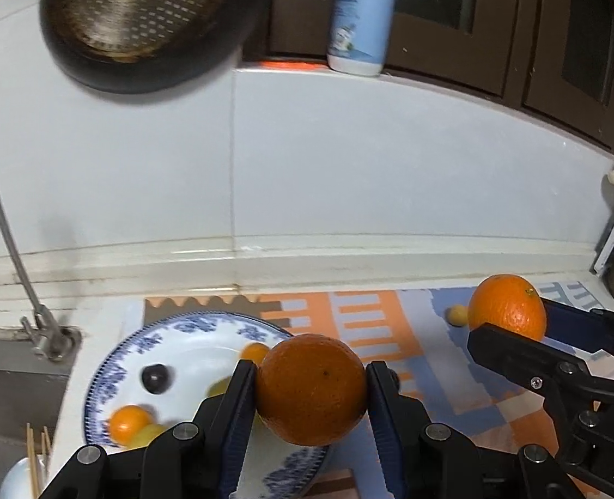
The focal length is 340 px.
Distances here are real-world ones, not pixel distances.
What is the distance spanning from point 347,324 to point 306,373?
27.2cm

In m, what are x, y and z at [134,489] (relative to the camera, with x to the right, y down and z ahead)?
(-0.042, 0.056, 0.057)

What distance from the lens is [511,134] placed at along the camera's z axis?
14.32 inches

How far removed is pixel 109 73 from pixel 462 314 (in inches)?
17.58

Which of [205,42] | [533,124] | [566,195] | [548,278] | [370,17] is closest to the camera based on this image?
[205,42]

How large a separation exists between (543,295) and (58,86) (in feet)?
2.304

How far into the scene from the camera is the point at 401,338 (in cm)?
34.8

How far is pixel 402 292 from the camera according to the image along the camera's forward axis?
0.410m

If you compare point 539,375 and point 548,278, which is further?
point 548,278

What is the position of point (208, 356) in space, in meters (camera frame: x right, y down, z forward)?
(-0.095, 0.101, 0.301)

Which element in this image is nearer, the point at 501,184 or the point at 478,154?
the point at 478,154

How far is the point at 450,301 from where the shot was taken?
405 mm

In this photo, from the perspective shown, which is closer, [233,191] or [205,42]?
[205,42]

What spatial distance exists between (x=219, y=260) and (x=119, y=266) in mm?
123

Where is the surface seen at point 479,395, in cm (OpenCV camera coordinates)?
(17.7, 14.4, 28.5)

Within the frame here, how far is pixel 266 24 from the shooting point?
315 mm

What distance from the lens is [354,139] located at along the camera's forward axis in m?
0.343

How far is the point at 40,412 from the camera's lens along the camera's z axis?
0.228 m

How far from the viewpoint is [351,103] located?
319 millimetres

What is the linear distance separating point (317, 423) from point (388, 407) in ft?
0.073

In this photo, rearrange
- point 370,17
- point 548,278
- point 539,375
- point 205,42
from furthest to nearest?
point 548,278 > point 370,17 > point 205,42 > point 539,375

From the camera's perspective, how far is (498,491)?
2.13 inches

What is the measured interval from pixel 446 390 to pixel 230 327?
0.747 ft
